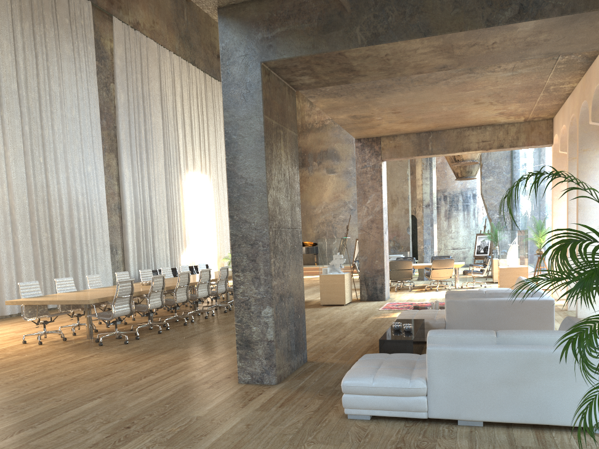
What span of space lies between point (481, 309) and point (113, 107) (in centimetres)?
1404

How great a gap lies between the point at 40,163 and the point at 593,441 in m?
13.9

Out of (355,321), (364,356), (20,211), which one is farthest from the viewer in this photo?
(20,211)

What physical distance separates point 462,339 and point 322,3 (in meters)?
3.39

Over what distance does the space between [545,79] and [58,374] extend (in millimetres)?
8293

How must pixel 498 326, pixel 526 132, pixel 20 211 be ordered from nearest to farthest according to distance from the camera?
pixel 498 326 < pixel 526 132 < pixel 20 211

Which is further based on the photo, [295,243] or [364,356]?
[295,243]

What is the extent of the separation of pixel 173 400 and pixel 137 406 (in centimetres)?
34

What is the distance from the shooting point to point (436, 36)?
5.14 meters

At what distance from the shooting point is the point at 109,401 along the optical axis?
5.13 m

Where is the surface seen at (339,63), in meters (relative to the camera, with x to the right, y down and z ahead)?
(0.41, -1.61, 5.75)

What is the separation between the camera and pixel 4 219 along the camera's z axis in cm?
1275

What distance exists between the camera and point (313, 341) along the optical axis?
7886 mm

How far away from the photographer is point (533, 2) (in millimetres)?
4871

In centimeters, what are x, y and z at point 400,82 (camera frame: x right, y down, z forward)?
(155, -215, 867)

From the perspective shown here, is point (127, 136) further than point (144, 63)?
No

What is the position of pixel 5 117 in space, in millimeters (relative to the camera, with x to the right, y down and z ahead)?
(-6900, -2487, 13094)

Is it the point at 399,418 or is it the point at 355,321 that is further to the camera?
the point at 355,321

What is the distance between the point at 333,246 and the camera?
41.9 metres

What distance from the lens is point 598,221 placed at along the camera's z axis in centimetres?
899

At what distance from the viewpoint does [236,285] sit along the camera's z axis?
565cm

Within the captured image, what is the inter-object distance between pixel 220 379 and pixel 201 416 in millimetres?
1293

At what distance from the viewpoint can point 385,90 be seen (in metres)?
9.09
